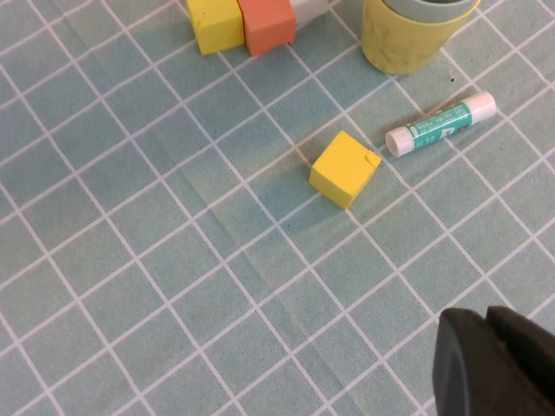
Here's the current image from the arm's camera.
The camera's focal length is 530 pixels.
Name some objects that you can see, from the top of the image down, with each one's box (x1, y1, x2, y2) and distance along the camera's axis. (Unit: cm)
- yellow cup: [361, 0, 480, 75], 37.0 cm
- yellow cube: [187, 0, 245, 55], 38.5 cm
- orange block: [238, 0, 297, 55], 38.3 cm
- glue stick: [385, 92, 497, 157], 39.0 cm
- yellow cube: [309, 131, 382, 209], 35.6 cm

